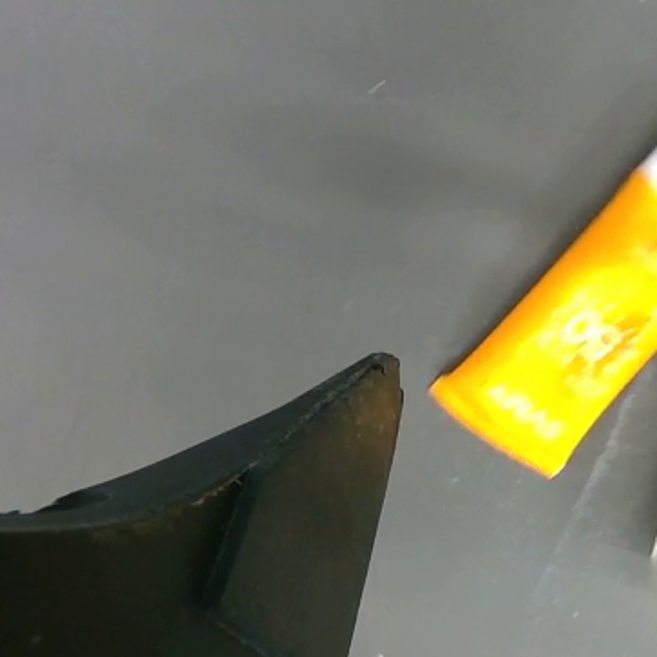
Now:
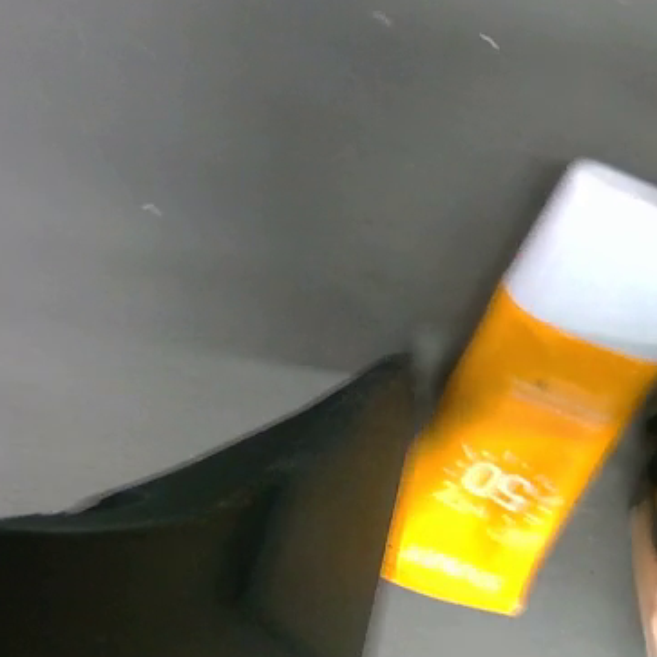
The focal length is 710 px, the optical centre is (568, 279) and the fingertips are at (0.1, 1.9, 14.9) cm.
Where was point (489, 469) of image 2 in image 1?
[589, 319]
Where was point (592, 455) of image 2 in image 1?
out of view
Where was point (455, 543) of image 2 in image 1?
[535, 387]
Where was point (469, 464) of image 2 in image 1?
[575, 311]
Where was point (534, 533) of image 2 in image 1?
[606, 383]
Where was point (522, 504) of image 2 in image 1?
[605, 354]
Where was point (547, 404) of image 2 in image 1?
[651, 269]
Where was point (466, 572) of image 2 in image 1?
[534, 418]
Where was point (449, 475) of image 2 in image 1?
[554, 320]
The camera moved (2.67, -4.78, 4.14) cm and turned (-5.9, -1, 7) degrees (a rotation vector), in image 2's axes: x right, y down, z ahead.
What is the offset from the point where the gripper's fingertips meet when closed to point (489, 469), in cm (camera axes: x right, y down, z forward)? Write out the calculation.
Match in image 1: (589, 319)
Lens distortion: small
Corrected for the turn = (589, 319) rotated by (5.9, 1, -7) degrees = (602, 242)
Parallax in y = 242 - 469 = -227 px
Pixels from centre = 242 - 279 = -37 px
Depth = (focal length · move down - pixels from centre · move ahead) / parallax = (710 · (-4.78) - (-37) · 4.14) / (-227) = (-3393.8 - (-153.18)) / (-227) = -3240.62 / (-227) = 14.3 cm
Right of the camera = (x - centre x) · depth / focal length = (489 - 568) · 14.3 / 710 = -1.6 cm
Down from the camera = (y - centre y) · depth / focal length = (469 - 279) · 14.3 / 710 = 3.8 cm
From the fingertips = (right, down, depth) - fingertips = (-1.6, 3.8, 14.3) - (0.1, 1.9, 14.9) = (-1.7, 1.9, -0.6) cm
Between the fingers? yes
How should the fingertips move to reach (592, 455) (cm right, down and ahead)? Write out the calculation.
Match in image 1: out of view, so can't triangulate
Depth ≈ 13.7 cm
Right of the camera = (x - centre x) · depth / focal length = (592 - 568) · 13.7 / 710 = 0.5 cm
Down from the camera = (y - centre y) · depth / focal length = (455 - 279) · 13.7 / 710 = 3.4 cm
From the fingertips = (right, down, depth) - fingertips = (0.5, 3.4, 13.7) - (0.1, 1.9, 14.9) = (0.4, 1.5, -1.2) cm
Between the fingers? yes
